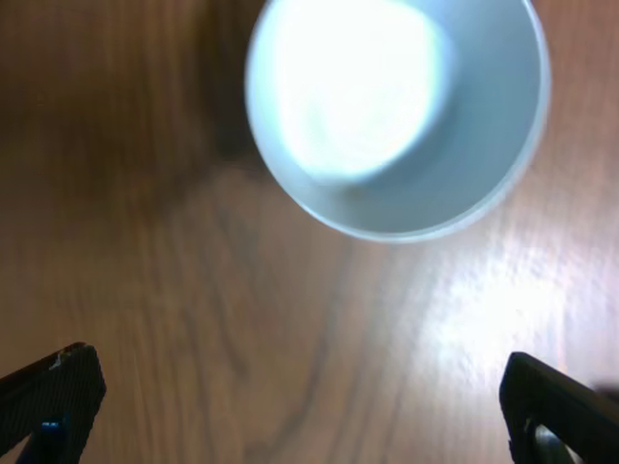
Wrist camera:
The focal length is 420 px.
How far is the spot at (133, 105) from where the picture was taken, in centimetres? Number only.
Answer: 20.1
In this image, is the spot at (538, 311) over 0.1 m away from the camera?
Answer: yes
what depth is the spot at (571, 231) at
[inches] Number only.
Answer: 9.0
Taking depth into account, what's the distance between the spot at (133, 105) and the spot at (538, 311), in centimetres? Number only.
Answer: 24.0
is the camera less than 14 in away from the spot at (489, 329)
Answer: yes
